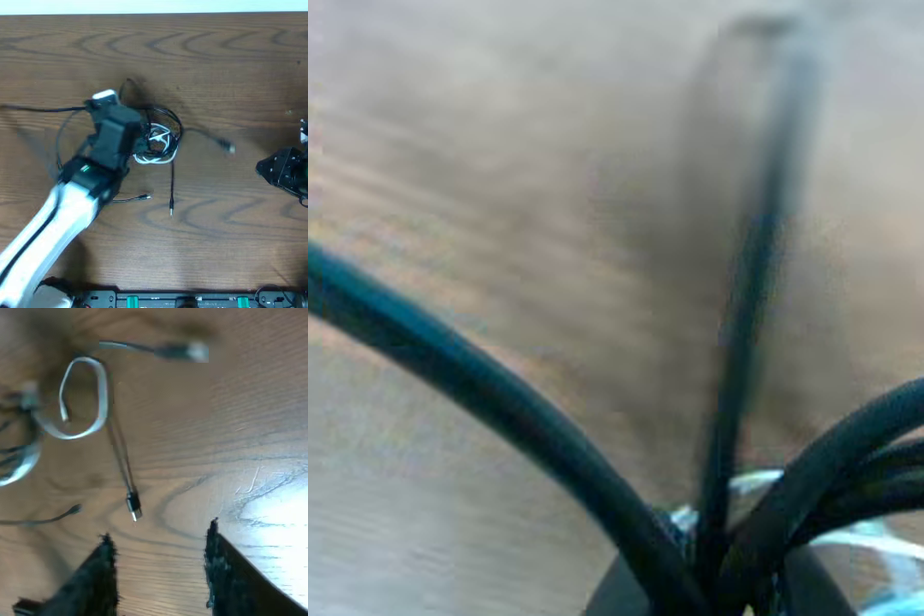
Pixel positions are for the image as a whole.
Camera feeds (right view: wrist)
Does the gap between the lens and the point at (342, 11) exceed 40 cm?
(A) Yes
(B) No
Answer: B
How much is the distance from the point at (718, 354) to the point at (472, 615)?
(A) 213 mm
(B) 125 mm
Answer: B
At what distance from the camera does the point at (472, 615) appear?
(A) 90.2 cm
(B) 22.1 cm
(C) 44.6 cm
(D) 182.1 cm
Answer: B
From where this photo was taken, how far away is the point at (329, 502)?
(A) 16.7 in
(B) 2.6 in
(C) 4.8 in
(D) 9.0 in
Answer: D
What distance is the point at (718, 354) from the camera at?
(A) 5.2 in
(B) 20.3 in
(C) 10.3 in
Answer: C
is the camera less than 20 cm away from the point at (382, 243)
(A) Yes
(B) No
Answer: B
